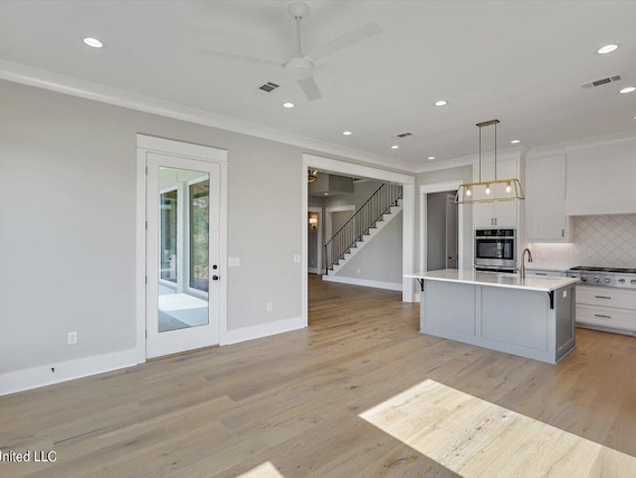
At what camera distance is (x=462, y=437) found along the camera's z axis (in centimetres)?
260

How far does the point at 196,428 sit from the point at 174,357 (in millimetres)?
1705

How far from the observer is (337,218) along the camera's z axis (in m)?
12.8

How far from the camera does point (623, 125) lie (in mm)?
4911

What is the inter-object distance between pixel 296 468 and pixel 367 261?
27.4 ft

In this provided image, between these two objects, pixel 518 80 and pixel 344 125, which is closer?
pixel 518 80

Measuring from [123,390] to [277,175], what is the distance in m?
3.35

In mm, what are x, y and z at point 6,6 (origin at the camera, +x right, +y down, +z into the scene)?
(-2158, -1608, 2408)

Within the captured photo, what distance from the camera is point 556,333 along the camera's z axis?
4029mm

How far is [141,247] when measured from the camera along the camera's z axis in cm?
403

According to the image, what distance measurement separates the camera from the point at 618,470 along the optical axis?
7.29ft

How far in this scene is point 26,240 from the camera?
3.34 m

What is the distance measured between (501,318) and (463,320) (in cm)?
52

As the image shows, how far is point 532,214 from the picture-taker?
20.4ft

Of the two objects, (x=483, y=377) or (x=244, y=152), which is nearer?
(x=483, y=377)

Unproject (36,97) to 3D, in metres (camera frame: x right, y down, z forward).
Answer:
(-2.75, -1.37, 3.40)

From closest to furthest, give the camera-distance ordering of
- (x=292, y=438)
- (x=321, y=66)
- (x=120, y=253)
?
1. (x=292, y=438)
2. (x=321, y=66)
3. (x=120, y=253)

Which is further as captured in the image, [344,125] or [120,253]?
[344,125]

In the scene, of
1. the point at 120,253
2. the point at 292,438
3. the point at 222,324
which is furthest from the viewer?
the point at 222,324

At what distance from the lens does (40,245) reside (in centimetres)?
341

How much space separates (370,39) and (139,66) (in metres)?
2.14

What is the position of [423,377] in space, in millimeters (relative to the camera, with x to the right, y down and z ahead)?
(1104, 1459, 3672)

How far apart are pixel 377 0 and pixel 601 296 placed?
218 inches
